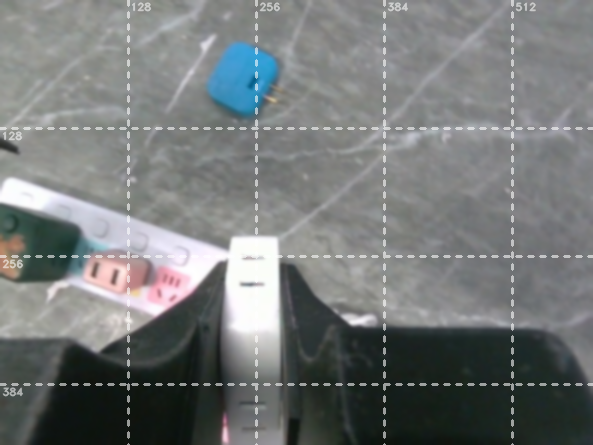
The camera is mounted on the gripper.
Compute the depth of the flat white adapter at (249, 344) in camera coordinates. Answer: 110mm
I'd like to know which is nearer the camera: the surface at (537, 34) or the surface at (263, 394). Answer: The surface at (263, 394)
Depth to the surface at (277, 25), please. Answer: 420mm
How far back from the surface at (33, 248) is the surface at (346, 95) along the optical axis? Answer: 95mm
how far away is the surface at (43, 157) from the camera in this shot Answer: 415mm
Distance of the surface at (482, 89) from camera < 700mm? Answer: Yep
